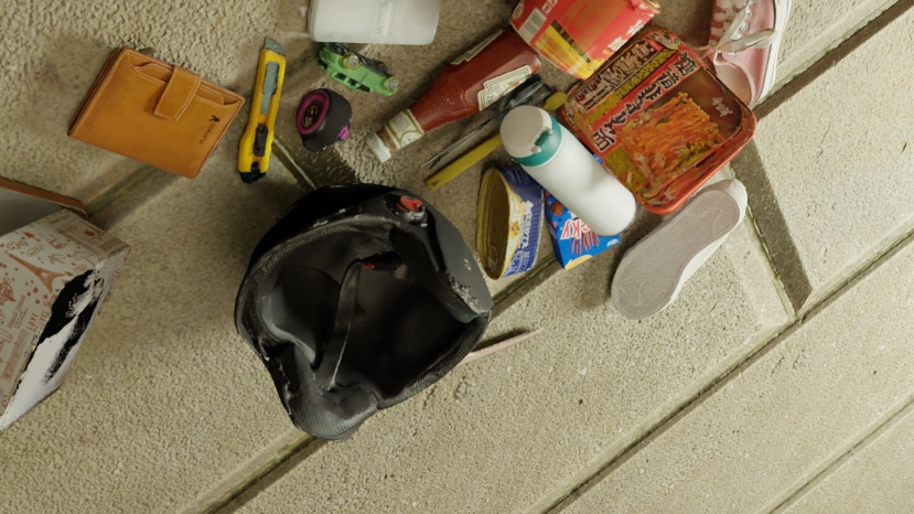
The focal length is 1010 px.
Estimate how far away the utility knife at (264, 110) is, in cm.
102.0
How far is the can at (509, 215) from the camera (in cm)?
119.3
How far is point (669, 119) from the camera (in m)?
1.132
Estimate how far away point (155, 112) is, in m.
0.949
